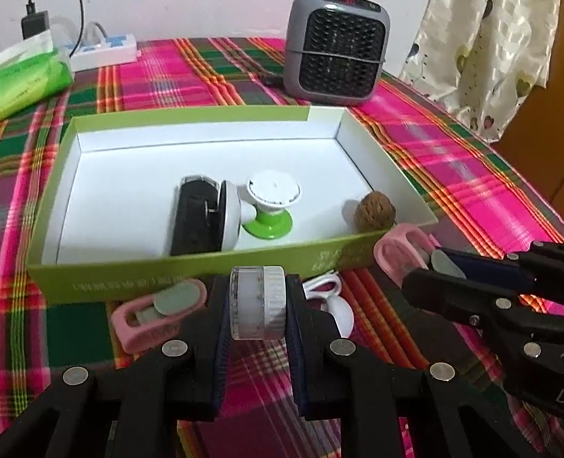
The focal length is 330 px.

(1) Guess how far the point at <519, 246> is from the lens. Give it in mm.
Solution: 257
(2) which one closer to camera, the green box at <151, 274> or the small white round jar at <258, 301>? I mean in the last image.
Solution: small white round jar
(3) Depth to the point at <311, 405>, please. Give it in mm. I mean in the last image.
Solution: 70
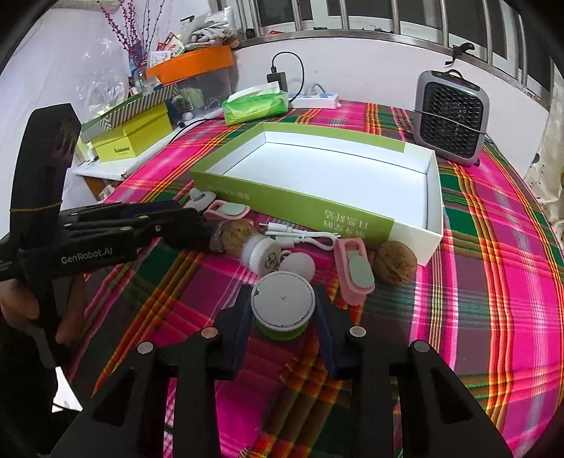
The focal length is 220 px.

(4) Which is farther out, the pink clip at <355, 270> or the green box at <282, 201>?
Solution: green box
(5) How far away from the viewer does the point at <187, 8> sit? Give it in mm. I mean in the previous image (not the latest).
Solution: 472
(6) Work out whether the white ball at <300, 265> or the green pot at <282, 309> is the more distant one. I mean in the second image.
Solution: white ball
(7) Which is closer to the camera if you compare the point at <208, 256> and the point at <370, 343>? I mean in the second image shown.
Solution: point at <370, 343>
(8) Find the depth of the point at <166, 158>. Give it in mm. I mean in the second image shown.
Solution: 352
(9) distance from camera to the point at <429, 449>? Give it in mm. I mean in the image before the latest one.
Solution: 57
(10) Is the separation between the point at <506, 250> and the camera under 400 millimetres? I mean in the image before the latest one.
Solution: Yes.
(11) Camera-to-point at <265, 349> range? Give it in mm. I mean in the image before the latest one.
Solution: 160
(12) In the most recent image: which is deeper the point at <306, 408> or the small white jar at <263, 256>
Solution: small white jar at <263, 256>
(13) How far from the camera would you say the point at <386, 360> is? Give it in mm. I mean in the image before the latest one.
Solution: 166
